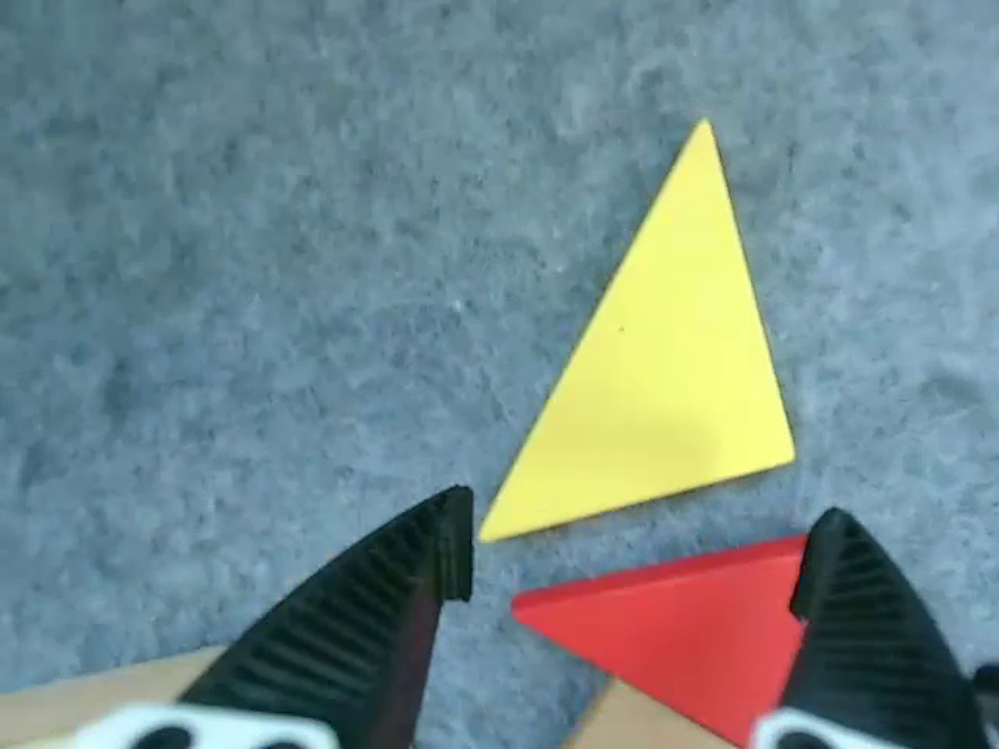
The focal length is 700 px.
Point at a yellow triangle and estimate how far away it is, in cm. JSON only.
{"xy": [664, 406], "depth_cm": 14.3}
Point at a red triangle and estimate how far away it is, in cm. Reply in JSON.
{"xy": [703, 632], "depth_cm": 14.7}
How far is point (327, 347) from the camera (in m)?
0.154
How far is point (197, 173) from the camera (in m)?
0.150
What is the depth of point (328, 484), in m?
0.161
